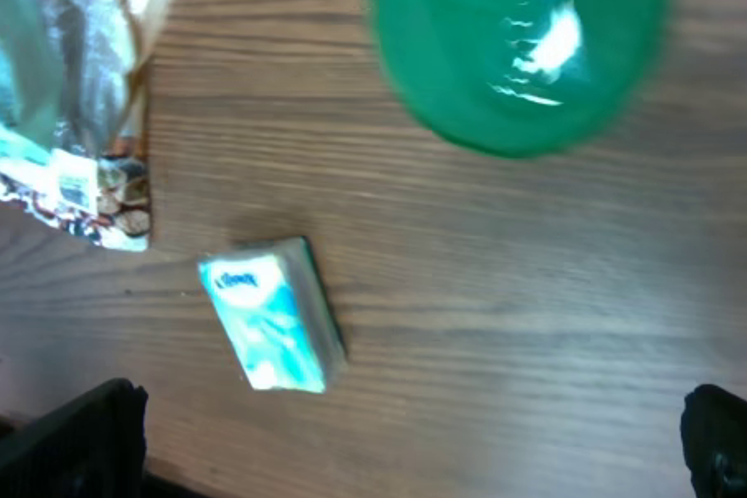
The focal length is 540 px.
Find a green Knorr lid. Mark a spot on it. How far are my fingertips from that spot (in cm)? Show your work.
Where the fingertips would meet: pixel (426, 409), depth ≈ 9.5 cm
Green Knorr lid: pixel (521, 0), depth ≈ 11.0 cm
Ahead = object depth - fingertip depth = 11.0 - 9.5 = 1.5 cm
Right of the fingertips ≈ 2.0 cm
Down from the fingertips ≈ -7.9 cm
Straight-line distance = sqrt(ahead^2 + right^2 + down^2) = sqrt(1.5^2 + 2.0^2 + (-7.9)^2) = 8.3 cm
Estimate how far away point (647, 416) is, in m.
0.232
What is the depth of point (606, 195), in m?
0.203
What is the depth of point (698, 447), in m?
0.090
